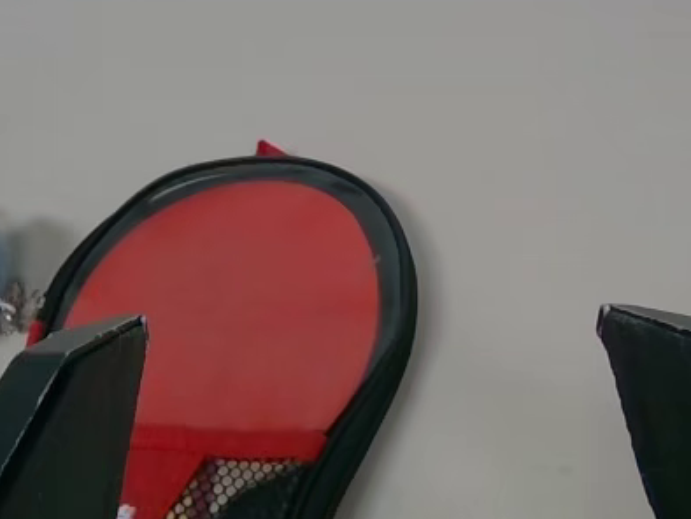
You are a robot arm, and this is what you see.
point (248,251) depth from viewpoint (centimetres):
30.7
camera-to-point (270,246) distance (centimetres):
30.5
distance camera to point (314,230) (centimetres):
30.7
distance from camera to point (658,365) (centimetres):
9.3
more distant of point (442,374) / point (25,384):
point (442,374)
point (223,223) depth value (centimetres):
32.2
